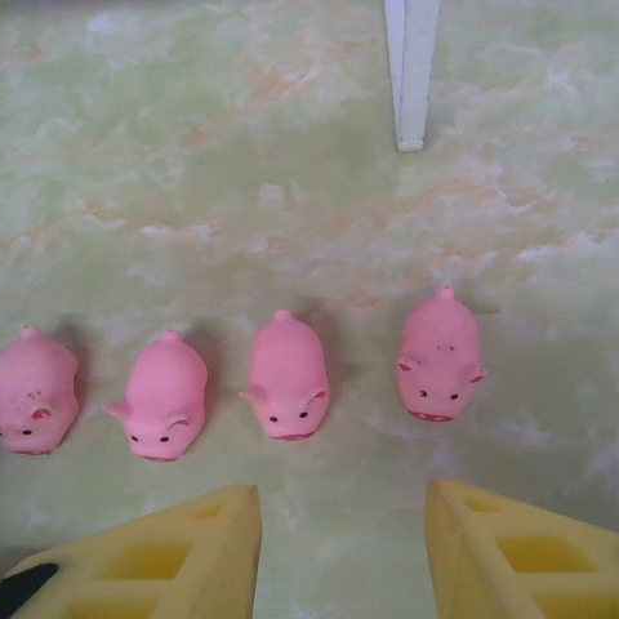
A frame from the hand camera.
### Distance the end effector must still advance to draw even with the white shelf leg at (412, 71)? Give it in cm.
About 14.8 cm, forward only.

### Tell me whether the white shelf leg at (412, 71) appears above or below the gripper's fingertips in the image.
In the image, the white shelf leg at (412, 71) is above the gripper's fingertips.

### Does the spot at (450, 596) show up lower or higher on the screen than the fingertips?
In the picture, the spot at (450, 596) appears lower than the fingertips.

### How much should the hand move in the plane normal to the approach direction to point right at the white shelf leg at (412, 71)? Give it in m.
To center the white shelf leg at (412, 71) on the tool axis, the gripper moves 0.029 m to the right and 0.075 m up.

